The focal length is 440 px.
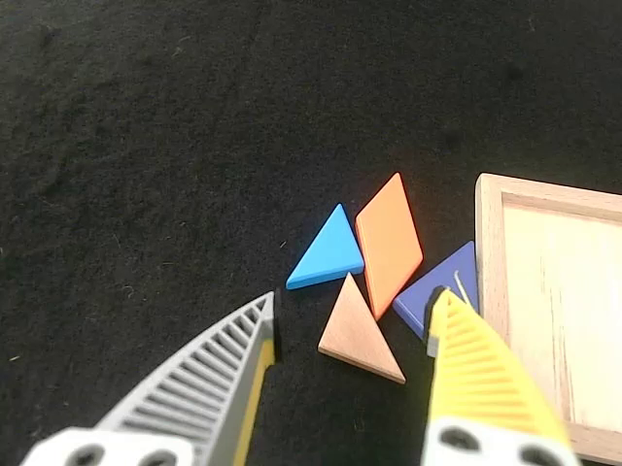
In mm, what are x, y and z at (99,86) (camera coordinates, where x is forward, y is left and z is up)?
(246, 111, 78)

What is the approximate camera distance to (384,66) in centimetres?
26.0

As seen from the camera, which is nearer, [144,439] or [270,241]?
[144,439]

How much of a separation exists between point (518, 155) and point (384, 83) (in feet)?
0.272

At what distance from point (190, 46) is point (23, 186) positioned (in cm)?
12.3

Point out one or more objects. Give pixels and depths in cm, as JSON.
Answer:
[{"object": "tan wooden triangle", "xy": [358, 333], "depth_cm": 17.2}, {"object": "orange parallelogram", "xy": [389, 242], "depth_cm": 19.1}, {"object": "purple triangle", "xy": [437, 275], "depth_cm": 18.5}, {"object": "flat blue triangle", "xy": [329, 254], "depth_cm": 18.7}]

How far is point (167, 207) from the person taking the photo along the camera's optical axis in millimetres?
209

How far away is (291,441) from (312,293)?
5.7 cm

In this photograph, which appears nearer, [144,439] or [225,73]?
[144,439]

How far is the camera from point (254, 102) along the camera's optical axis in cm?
24.4

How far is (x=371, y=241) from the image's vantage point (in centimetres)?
19.2

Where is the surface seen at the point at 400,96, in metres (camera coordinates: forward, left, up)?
(0.249, -0.056, 0.074)

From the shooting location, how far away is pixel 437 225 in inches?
8.20

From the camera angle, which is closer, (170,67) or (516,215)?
(516,215)

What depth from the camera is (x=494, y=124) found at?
24.0cm

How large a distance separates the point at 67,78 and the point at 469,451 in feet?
0.869

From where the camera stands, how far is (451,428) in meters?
0.078

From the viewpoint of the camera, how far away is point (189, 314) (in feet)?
0.599
